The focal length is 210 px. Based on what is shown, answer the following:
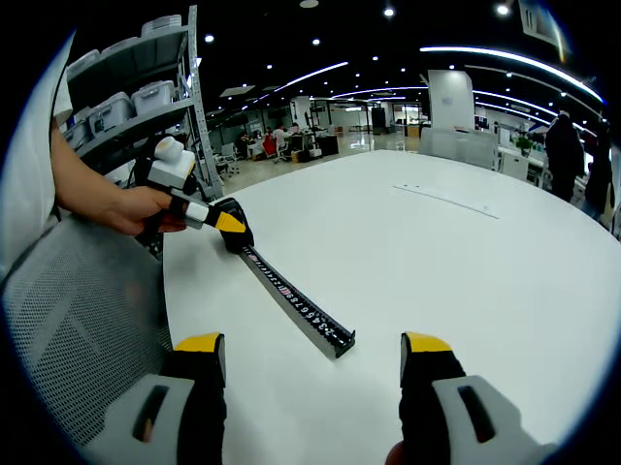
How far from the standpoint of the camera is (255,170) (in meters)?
4.492

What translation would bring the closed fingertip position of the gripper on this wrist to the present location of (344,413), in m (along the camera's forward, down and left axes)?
(-0.006, 0.079, -0.021)

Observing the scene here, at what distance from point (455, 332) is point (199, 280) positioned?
355 mm

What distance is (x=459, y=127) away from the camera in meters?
3.762

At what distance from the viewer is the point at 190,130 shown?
120.7cm

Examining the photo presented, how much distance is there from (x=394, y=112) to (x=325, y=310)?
7.075m

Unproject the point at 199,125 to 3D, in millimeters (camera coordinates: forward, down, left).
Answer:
(841, -603, 607)

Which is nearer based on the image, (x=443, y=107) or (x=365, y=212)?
(x=365, y=212)

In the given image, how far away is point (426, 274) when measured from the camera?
9.34 inches

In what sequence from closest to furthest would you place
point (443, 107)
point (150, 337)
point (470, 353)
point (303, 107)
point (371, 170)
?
point (470, 353) < point (150, 337) < point (371, 170) < point (443, 107) < point (303, 107)

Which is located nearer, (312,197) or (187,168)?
(187,168)

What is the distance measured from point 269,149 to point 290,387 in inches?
223.95

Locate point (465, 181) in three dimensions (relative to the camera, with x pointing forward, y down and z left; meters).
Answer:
(0.527, -0.191, -0.501)

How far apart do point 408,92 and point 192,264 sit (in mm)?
7185

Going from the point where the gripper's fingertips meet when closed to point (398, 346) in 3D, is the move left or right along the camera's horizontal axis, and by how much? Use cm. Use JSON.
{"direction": "right", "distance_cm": 7.7}

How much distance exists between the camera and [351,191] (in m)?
0.522

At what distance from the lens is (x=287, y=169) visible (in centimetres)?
408.2

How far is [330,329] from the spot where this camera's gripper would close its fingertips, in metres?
0.062

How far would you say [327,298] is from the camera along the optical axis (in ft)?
0.765

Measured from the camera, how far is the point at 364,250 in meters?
0.302

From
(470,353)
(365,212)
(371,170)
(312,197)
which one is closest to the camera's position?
(470,353)

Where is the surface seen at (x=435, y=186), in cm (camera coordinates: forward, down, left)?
(49.9, -15.0, -34.5)

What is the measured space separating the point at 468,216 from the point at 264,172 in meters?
4.231

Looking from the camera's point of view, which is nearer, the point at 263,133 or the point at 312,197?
the point at 312,197

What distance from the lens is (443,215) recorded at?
35.8 centimetres

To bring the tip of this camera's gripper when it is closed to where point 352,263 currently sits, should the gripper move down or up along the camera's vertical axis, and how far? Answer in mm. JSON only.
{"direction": "up", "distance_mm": 28}

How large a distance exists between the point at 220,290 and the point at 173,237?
1.009ft
